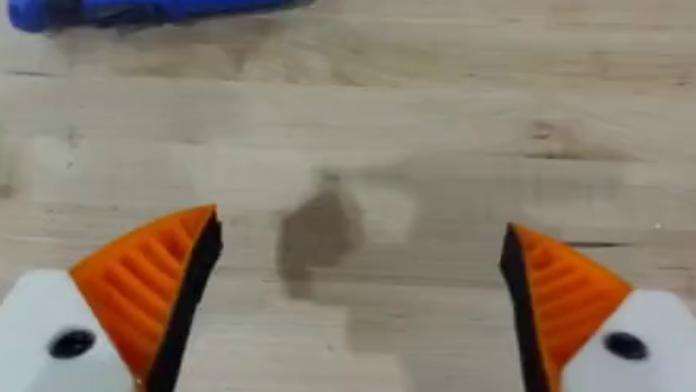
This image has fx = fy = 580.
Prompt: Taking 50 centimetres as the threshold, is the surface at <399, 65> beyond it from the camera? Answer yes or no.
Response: no

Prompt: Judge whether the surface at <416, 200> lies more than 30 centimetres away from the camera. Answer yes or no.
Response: yes

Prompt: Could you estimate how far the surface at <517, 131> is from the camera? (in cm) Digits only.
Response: 40.3

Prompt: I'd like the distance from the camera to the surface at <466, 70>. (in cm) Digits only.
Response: 40.5

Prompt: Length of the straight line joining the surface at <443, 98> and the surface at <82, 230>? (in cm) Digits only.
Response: 26.9

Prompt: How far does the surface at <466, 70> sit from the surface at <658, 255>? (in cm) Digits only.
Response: 18.3

